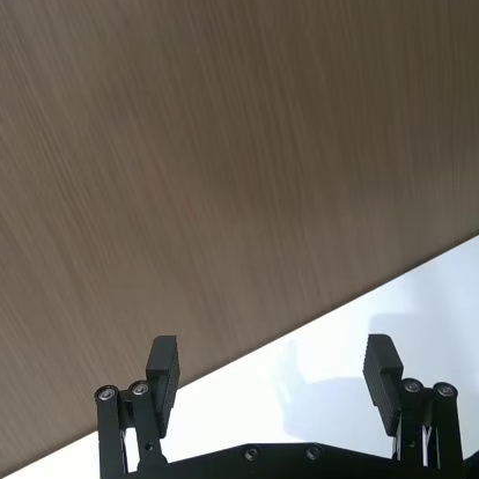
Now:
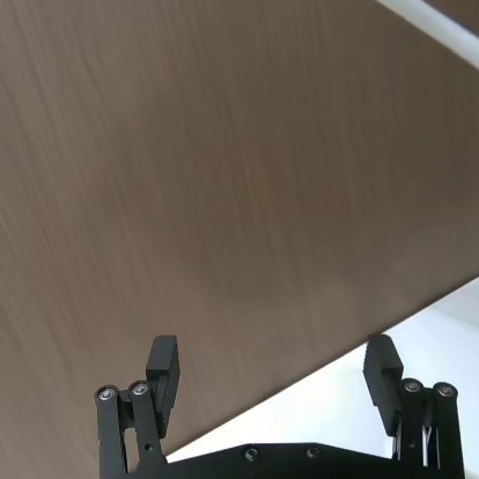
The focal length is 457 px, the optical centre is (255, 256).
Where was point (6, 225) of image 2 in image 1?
[0, 128]
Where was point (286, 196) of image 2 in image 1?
[318, 101]
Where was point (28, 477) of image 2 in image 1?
[45, 399]
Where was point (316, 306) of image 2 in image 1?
[351, 229]
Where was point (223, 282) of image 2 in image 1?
[247, 200]
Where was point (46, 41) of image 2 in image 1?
out of view
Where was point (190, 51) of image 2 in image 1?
out of view
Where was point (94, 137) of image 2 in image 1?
[93, 25]
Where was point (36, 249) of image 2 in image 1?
[36, 157]
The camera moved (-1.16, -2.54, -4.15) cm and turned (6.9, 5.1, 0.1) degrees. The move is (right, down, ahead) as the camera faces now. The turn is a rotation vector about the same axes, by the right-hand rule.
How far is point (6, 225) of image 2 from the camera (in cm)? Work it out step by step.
In image 1: (0, 128)
Lens distortion: small
Corrected for the turn = (0, 128) rotated by (-6.9, -5.1, -0.1) degrees = (-49, 181)
Parallax in x = -49 − 6 = -55 px
Pixels from centre = -49 − 255 = -304 px
Depth = (focal length × move right − pixels from centre × move ahead) ÷ parallax = (457 × (-1.16) − (-304) × (-4.15)) ÷ (-55) = (-530.12 − 1261.6) ÷ (-55) = -1791.72 ÷ (-55) = 32.6 cm
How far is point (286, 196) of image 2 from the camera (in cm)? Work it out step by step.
In image 1: (318, 101)
Lens distortion: small
Corrected for the turn = (318, 101) rotated by (-6.9, -5.1, -0.1) degrees = (275, 161)
Parallax in y = 161 − 196 = -35 px
Pixels from centre = 161 − 256 = -95 px
Depth = (focal length × move down − pixels from centre × move ahead) ÷ parallax = (457 × (-2.54) − (-95) × (-4.15)) ÷ (-35) = (-1160.78 − 394.25) ÷ (-35) = -1555.03 ÷ (-35) = 44.4 cm
